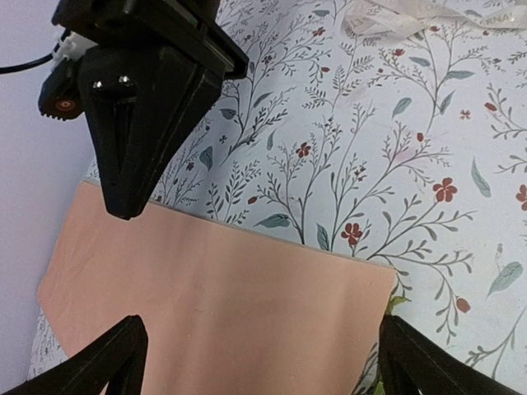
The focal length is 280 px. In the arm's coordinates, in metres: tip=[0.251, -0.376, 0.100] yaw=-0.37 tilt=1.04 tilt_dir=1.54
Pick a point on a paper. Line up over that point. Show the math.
Paper: at (248, 313)
Spot straight below the gripper: (331, 333)
Offset right in the picture ≈ -0.064 m
Offset up in the picture ≈ 0.017 m
Picture right, in the arm's axes = (cos(yaw), sin(yaw)) = (cos(-0.37), sin(-0.37)) = (0.932, -0.362)
Picture up, in the arm's axes = (-sin(yaw), cos(yaw)) = (0.362, 0.932)
Move = offset right × picture right + offset up × picture up = -0.064 × (0.932, -0.362) + 0.017 × (0.362, 0.932) = (-0.053, 0.039) m
Goal = tip + move = (0.251, -0.376) + (-0.053, 0.039) = (0.198, -0.337) m
Length of the move = √((-0.053)² + 0.039²) = 0.066 m
Already lined up (within 0.02 m)? 0.066 ≥ 0.02, so no
